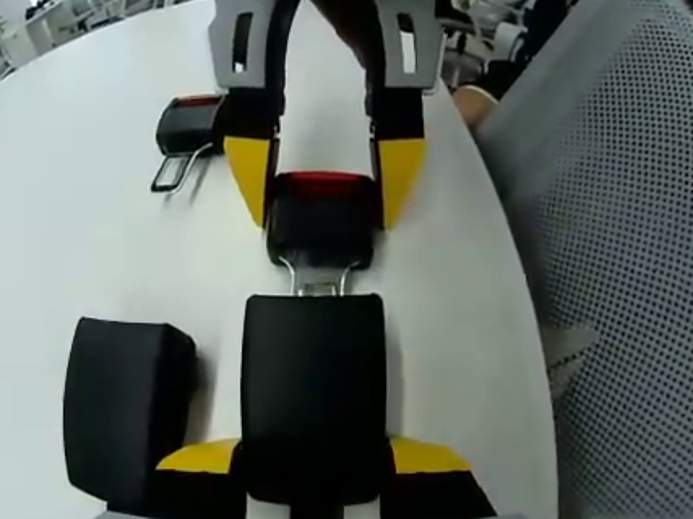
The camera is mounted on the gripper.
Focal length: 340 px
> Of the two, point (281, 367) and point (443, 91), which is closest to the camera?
point (281, 367)
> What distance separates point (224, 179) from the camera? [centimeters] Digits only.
19.6
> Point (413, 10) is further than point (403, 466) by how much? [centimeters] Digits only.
3.4
